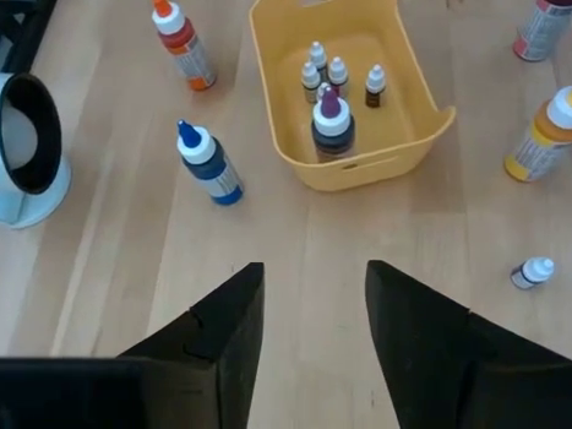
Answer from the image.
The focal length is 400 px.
### Suppose the robot picks up the yellow bottle located at <557, 129>, then the small bottle located at <203, 158>. Which way does its hand move between the picks, right or left?
Left.

### Does nudging the orange-red bottle located at <179, 38> on its right side, as the camera sees it, move it closer or farther, relative to the yellow bottle located at <557, 129>?
Farther.

### If fog creeps into the image from the top edge, which of the orange-red bottle located at <179, 38> or the yellow bottle located at <557, 129> is swallowed first?
The orange-red bottle.

### If the arm jogs its gripper a bit to the left in the camera image, does that move it away from or toward the small bottle located at <203, 158>?
Toward.

### Sorting the orange-red bottle located at <179, 38> and the small bottle located at <203, 158> by pixel row counted from the top, smallest first, which ends up first in the list: the small bottle located at <203, 158> or the orange-red bottle located at <179, 38>?
The orange-red bottle.

